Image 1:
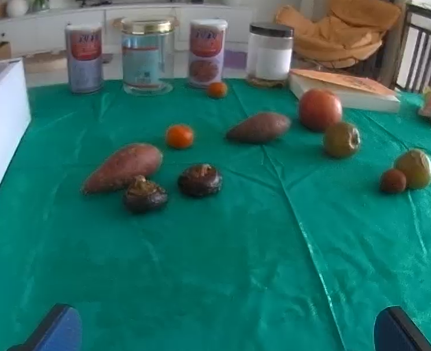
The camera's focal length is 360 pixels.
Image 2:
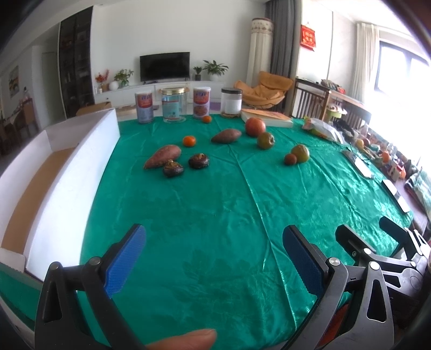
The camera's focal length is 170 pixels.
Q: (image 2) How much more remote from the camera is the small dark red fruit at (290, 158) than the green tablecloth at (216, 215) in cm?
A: Roughly 11.3 centimeters
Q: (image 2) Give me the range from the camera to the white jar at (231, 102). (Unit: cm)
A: Roughly 58.6 centimeters
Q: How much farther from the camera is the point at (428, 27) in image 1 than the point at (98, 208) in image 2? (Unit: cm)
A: 175.6 centimeters
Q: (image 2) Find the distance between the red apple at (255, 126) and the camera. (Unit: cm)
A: Roughly 47.1 centimeters
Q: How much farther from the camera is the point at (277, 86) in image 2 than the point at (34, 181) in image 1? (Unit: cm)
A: 169.6 centimeters
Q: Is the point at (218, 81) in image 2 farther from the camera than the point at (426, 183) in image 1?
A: Yes
